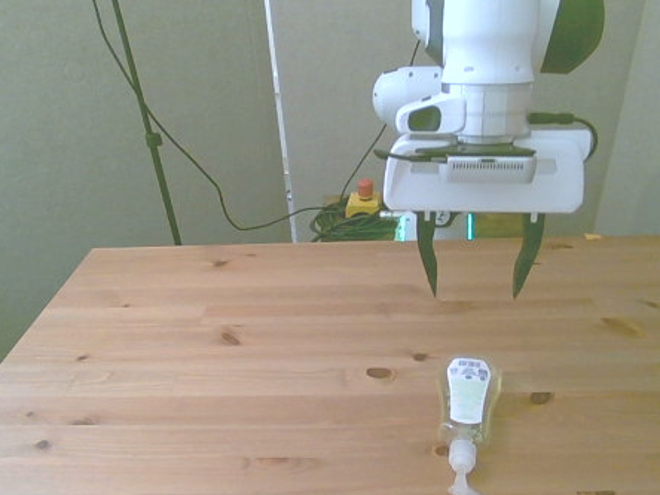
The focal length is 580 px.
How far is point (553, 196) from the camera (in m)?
0.575
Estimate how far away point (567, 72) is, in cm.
61.5
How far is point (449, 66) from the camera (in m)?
0.542
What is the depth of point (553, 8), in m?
0.570
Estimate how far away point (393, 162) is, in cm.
58.0
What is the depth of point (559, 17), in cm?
57.1
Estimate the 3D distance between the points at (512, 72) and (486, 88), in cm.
2.6
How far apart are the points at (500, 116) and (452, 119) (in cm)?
4.3
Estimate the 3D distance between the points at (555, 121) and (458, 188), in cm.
11.0
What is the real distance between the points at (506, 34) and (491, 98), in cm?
5.3
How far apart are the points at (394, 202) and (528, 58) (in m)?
0.182
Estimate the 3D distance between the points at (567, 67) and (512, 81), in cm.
12.5
